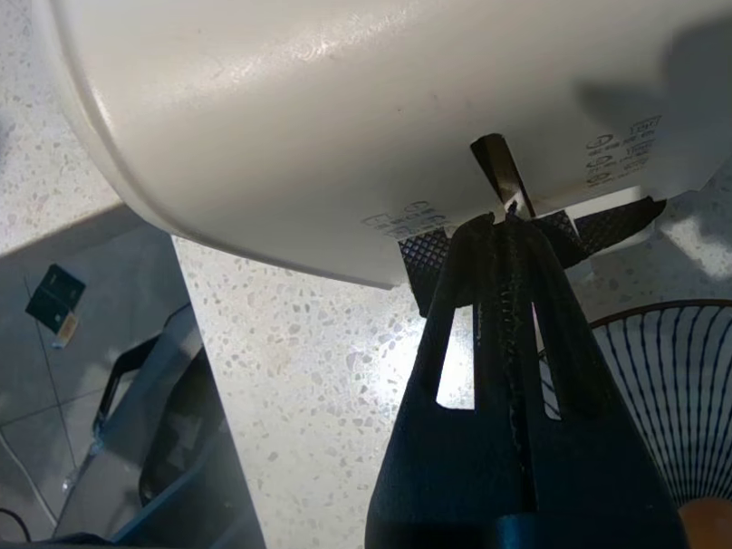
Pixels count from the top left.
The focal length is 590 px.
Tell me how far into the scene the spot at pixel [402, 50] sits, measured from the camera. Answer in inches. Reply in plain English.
It's about 3.0 inches away.

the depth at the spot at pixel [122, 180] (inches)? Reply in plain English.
Roughly 3.7 inches from the viewpoint.

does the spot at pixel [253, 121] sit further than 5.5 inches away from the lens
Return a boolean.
False

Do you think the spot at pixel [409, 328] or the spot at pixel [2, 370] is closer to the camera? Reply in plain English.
Looks like the spot at pixel [409, 328].

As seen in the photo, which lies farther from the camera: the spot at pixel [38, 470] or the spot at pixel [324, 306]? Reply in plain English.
The spot at pixel [38, 470] is the more distant one.

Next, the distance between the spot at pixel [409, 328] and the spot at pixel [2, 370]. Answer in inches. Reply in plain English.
58.4 inches or so.

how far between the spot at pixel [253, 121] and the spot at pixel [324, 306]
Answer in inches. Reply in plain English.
It's about 6.8 inches.

